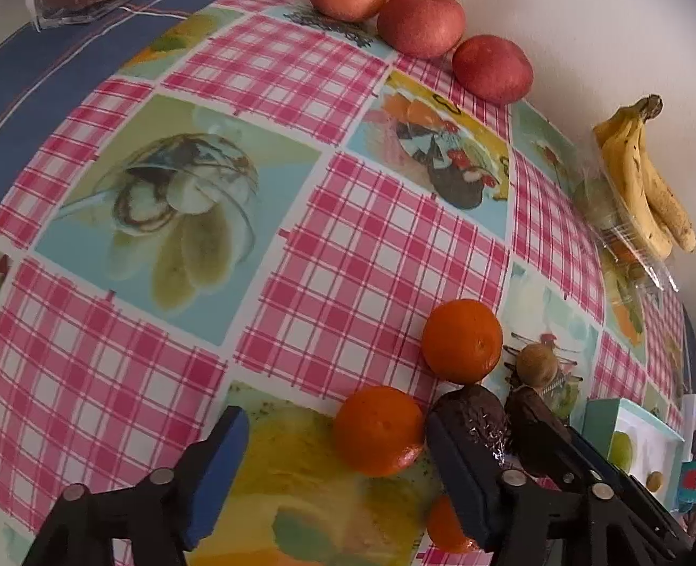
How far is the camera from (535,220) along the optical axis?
21.5 centimetres

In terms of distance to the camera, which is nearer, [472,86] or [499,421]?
[499,421]

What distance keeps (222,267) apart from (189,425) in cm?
6.8

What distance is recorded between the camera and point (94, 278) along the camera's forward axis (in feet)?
0.37

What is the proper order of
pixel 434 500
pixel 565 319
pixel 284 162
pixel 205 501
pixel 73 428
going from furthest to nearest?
pixel 565 319
pixel 284 162
pixel 434 500
pixel 73 428
pixel 205 501

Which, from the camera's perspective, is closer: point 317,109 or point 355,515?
point 355,515

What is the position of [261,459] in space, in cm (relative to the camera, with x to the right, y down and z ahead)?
(-3.5, 7.1, 11.5)

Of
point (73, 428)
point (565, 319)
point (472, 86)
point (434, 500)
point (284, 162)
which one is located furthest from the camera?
point (472, 86)

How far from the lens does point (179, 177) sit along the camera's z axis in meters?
0.14

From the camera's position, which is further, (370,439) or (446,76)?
(446,76)

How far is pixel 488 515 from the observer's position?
0.05 m

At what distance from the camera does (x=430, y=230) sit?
176 mm

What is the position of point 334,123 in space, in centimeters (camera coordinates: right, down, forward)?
(-0.7, -9.5, 17.8)

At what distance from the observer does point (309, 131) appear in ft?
0.56

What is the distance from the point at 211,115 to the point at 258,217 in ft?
0.24

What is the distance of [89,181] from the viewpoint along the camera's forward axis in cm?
12.4

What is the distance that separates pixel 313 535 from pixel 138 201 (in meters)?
0.17

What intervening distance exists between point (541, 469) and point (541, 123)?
35.4 centimetres

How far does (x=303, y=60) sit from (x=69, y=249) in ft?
0.62

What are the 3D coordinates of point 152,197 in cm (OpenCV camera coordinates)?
(-9.2, -4.4, 13.3)

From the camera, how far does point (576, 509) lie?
4.6 centimetres

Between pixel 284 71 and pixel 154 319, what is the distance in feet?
0.56

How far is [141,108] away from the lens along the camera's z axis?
0.474 ft
